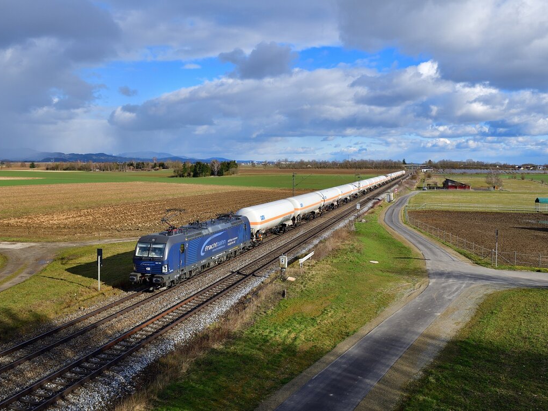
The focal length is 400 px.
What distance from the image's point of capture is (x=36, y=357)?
16.6 meters

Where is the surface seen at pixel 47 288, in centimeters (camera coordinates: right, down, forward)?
(-1411, 519, 2554)

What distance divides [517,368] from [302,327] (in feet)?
30.0

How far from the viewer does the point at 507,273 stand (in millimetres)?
30303

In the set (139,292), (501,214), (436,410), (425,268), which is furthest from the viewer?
(501,214)

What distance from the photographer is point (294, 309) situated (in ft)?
71.8

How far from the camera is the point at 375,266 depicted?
106ft

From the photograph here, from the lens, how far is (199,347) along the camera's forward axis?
56.3 ft

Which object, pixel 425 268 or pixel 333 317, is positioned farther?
pixel 425 268

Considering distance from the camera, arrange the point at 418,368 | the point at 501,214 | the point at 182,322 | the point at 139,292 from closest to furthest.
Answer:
1. the point at 418,368
2. the point at 182,322
3. the point at 139,292
4. the point at 501,214

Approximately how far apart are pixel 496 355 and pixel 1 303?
82.0ft

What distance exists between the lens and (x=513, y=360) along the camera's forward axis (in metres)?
15.7

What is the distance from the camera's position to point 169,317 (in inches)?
823

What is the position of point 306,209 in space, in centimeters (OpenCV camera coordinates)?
(428, 56, 5248)

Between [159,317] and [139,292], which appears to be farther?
[139,292]

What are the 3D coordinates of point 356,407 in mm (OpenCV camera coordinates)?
(2636, 6464, 12607)

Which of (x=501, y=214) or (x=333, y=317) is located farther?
(x=501, y=214)

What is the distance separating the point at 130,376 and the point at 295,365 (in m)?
6.27

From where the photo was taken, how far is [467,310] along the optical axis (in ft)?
71.1

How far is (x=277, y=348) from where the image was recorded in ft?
56.3

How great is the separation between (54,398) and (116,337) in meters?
4.91

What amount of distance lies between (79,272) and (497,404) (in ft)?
91.0

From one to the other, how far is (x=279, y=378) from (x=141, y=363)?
5.71 meters
